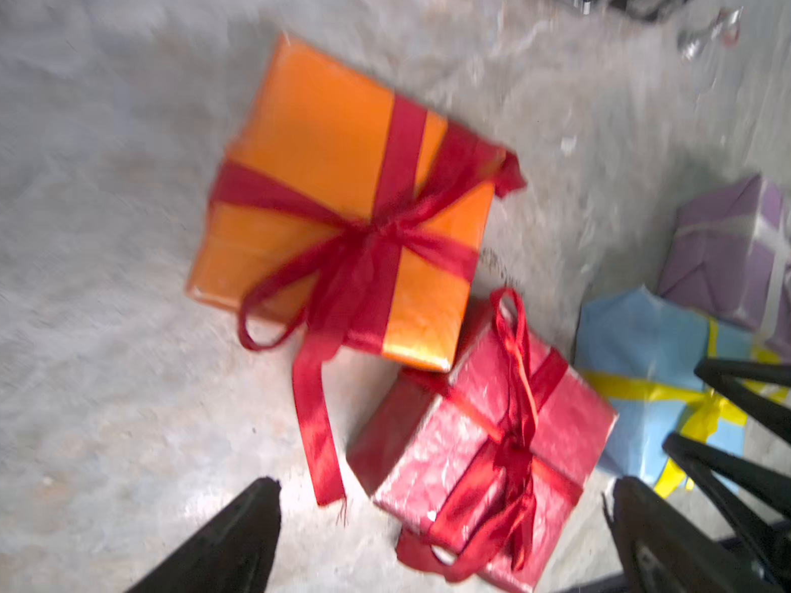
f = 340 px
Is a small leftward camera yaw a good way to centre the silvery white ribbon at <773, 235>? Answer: No.
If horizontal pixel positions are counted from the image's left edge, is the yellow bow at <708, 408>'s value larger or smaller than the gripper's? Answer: Larger.
